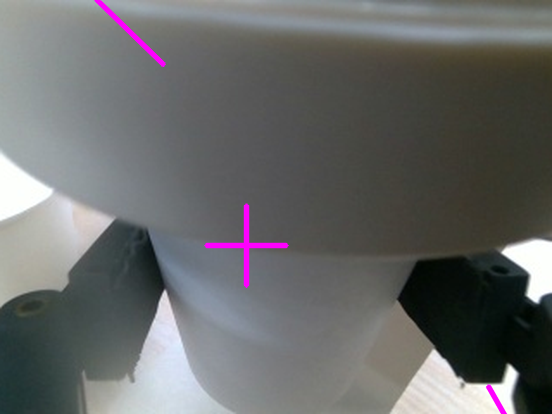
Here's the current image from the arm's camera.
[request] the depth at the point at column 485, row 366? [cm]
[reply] approx. 7.3cm
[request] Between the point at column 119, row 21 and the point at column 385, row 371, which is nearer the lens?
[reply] the point at column 119, row 21
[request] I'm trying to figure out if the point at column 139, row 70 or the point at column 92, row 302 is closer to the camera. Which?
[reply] the point at column 139, row 70
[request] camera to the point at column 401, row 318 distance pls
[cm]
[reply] approx. 14.8cm
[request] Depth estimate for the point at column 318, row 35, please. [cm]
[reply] approx. 3.2cm
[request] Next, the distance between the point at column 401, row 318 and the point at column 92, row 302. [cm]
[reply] approx. 12.0cm
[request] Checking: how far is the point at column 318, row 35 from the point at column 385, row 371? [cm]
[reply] approx. 16.8cm
